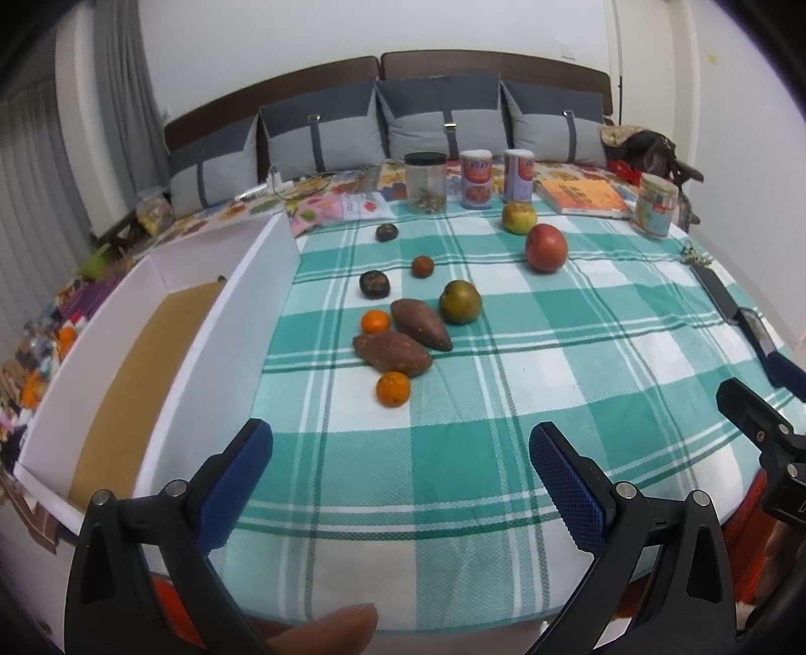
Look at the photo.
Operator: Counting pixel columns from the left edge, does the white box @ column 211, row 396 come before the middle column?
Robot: Yes
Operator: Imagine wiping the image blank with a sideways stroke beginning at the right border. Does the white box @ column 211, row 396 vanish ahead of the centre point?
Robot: No
